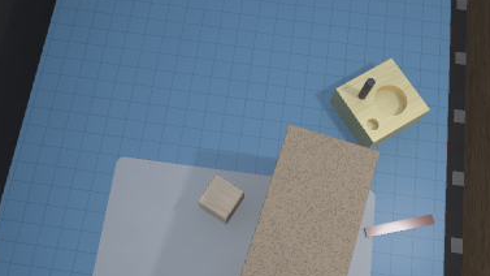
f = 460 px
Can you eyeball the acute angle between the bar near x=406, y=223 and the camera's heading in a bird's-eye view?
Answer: 75 degrees
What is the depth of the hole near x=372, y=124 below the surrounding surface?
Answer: 1.2 centimetres
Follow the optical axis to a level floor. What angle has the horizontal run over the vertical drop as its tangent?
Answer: 20 degrees
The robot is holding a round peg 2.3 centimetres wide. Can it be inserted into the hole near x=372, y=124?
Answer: no
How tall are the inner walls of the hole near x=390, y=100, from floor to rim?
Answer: 1.5 centimetres
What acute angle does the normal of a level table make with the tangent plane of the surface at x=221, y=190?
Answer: 90 degrees
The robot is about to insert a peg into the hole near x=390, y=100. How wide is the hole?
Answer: 4.4 centimetres
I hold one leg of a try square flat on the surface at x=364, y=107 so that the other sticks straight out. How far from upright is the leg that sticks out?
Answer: 0 degrees
